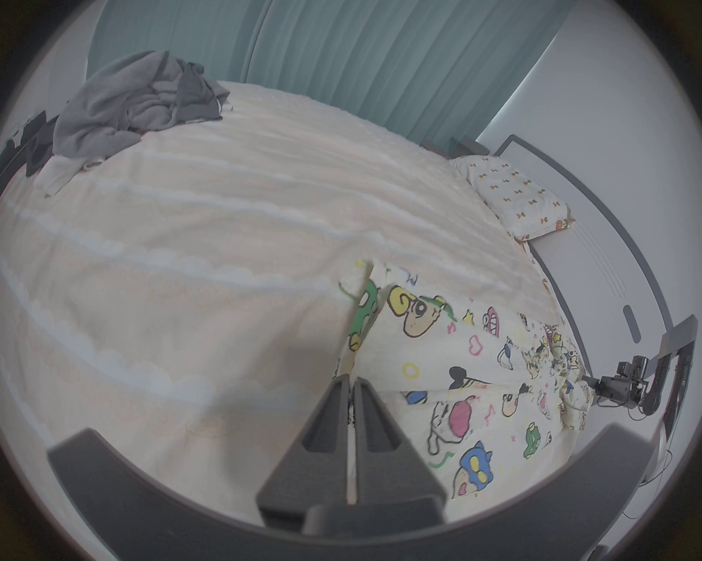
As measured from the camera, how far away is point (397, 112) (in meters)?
1.00

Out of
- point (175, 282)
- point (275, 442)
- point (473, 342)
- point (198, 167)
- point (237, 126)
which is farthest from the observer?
point (237, 126)

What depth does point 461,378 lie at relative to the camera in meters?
0.12

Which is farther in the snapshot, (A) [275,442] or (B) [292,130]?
(B) [292,130]

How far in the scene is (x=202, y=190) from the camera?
5.72 inches

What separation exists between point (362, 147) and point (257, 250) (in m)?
0.38

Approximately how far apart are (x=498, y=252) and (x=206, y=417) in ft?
1.87

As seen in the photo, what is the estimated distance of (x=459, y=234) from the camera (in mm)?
321

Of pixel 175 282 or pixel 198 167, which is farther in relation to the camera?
pixel 198 167

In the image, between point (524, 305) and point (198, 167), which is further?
point (524, 305)

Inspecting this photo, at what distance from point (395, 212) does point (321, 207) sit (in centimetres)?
11.4

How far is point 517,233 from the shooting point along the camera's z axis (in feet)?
2.00

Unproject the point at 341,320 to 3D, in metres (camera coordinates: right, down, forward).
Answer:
(-0.006, 0.028, 0.130)

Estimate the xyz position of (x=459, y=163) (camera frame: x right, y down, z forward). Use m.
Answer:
(0.615, -0.664, 0.869)

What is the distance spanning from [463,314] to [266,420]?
185mm

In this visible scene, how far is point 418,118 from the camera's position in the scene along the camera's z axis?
1.03 metres

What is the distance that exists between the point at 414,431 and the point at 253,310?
0.13 meters

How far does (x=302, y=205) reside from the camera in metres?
0.18

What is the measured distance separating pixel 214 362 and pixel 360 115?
58.50 inches

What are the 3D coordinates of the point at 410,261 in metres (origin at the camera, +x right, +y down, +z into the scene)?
(0.067, -0.021, 0.202)

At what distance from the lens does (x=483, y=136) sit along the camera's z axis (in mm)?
1035

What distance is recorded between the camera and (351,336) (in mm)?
122

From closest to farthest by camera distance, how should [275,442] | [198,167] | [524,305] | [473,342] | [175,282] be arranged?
[275,442], [175,282], [473,342], [198,167], [524,305]
